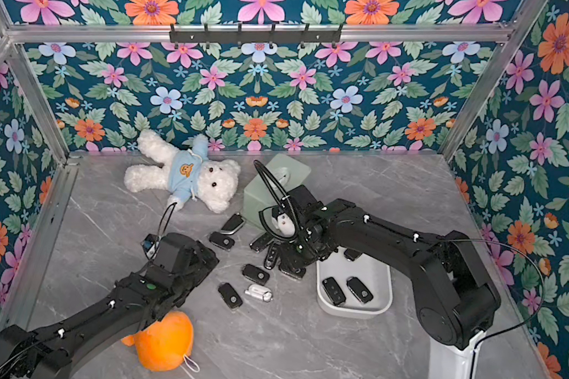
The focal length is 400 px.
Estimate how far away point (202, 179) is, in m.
1.05
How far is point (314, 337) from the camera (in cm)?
87.8
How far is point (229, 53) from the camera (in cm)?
100.9
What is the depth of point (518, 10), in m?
0.92
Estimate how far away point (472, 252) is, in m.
0.54
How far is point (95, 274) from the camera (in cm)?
97.8
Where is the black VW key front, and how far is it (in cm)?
(232, 300), 91.9 cm
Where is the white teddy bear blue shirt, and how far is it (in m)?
(191, 175), 1.067 m
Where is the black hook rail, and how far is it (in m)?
(274, 37), 0.934 m
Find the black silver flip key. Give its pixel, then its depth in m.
(236, 222), 1.047 m
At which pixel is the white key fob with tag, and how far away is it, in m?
(265, 294), 0.931 m
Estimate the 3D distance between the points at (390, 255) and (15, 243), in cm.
91.4
